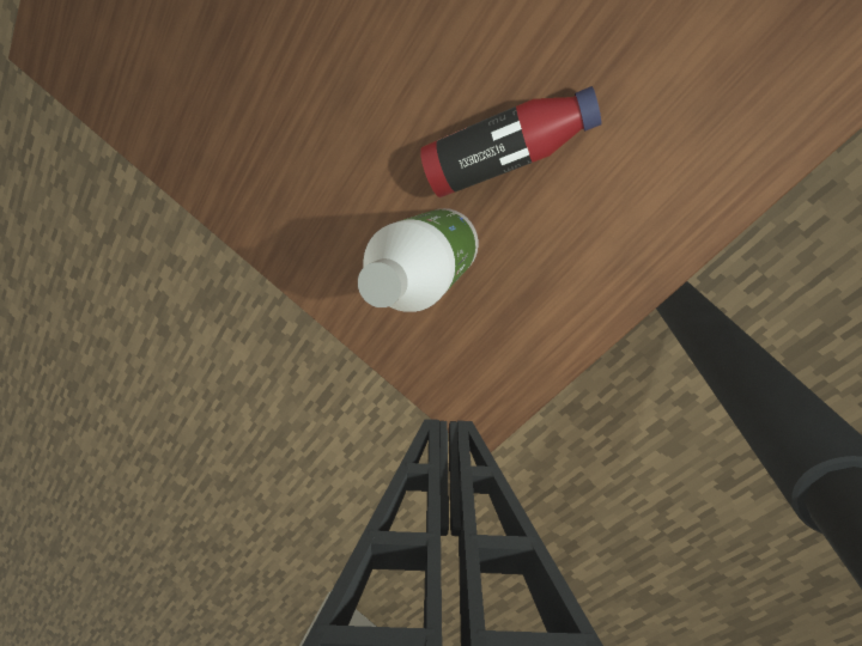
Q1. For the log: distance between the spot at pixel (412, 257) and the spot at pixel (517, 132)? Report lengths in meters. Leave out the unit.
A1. 0.143

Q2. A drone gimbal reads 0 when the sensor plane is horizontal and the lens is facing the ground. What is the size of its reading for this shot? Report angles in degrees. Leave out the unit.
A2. 24

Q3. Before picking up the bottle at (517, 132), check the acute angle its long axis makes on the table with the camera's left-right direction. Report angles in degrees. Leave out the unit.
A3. 20

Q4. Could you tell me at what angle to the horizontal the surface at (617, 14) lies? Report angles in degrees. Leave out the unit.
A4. 0

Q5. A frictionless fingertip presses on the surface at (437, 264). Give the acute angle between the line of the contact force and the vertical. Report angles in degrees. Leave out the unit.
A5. 59

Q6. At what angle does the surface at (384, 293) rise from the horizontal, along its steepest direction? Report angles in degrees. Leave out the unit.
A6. 0

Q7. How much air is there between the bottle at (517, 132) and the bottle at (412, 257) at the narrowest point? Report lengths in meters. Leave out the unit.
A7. 0.011

